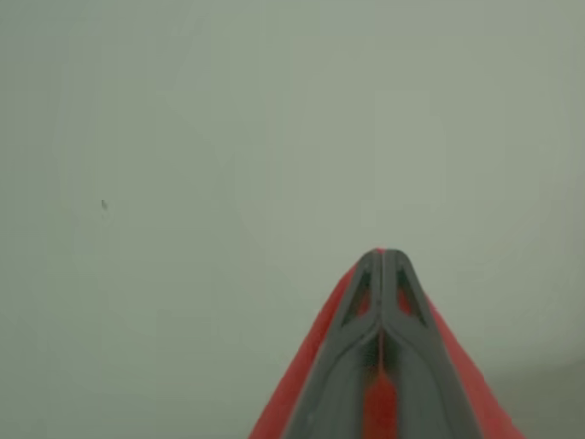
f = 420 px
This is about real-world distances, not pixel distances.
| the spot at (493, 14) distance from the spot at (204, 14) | 31.7 cm. |
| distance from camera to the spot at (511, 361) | 59.8 cm. |
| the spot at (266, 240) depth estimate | 46.6 cm. |
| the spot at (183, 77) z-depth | 41.4 cm. |
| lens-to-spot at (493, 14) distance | 45.7 cm. |
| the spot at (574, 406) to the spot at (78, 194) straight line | 57.1 cm. |
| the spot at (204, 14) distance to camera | 40.4 cm. |
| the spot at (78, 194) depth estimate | 41.8 cm. |
